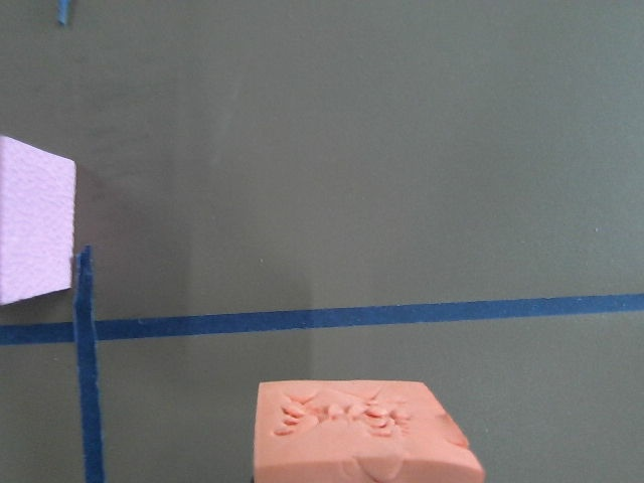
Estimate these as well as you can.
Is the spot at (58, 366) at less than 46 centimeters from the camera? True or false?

true

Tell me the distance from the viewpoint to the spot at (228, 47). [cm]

25.4

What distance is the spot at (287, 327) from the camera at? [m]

0.257

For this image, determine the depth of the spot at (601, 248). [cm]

28.2

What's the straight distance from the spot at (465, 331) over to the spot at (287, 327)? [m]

0.104

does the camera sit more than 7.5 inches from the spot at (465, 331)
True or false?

true

